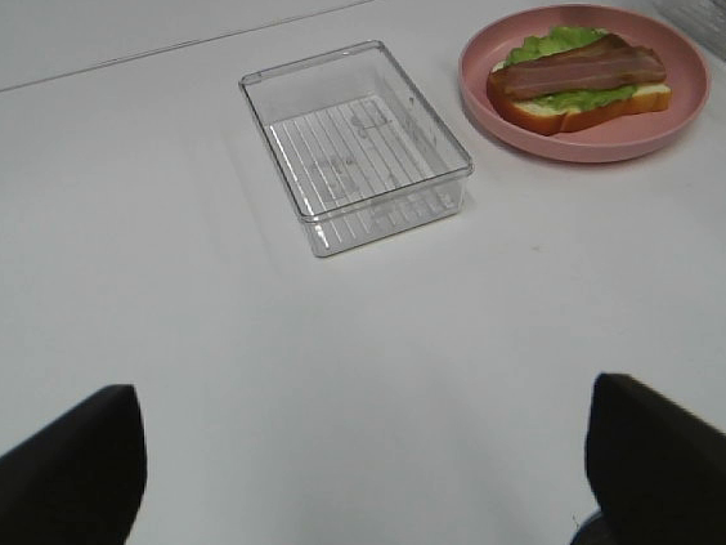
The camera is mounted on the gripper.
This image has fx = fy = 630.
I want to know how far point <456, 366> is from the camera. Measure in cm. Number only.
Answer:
40.7
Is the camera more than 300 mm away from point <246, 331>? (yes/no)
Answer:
Yes
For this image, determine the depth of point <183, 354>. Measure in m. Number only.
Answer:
0.425
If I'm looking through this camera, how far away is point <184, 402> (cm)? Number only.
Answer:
40.2
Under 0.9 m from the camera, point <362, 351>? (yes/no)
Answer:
Yes
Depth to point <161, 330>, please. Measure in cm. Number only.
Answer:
43.9
